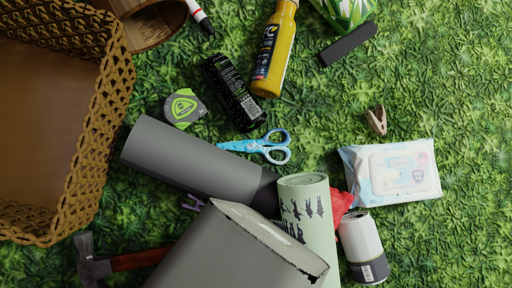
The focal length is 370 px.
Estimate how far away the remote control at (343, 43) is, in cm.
68.9
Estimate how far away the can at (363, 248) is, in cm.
63.6
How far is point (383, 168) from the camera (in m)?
0.622
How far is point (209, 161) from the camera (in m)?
0.533
